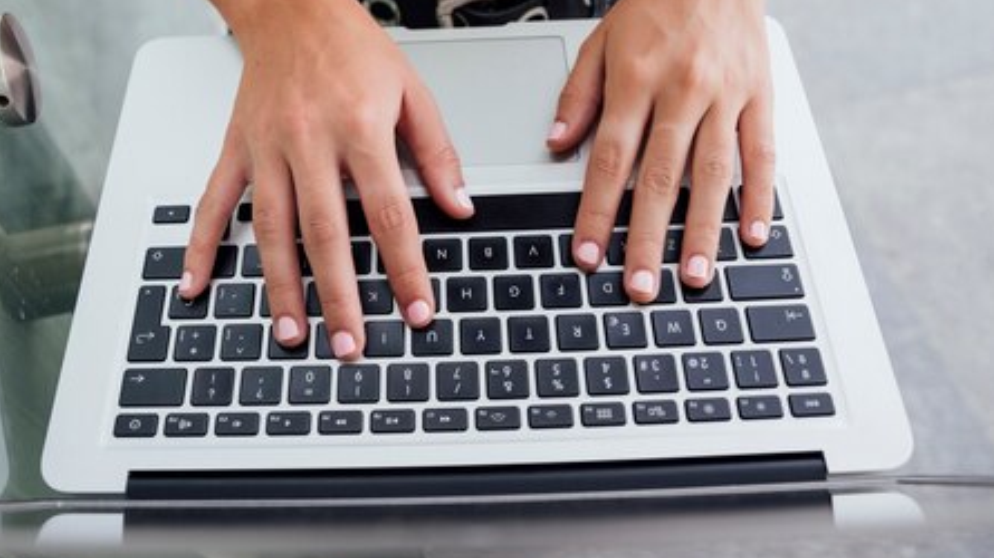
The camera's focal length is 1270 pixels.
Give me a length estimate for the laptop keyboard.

275 millimetres

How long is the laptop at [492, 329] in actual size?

323 millimetres

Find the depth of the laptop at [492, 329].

516 millimetres

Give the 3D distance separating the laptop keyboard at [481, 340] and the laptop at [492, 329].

7 millimetres

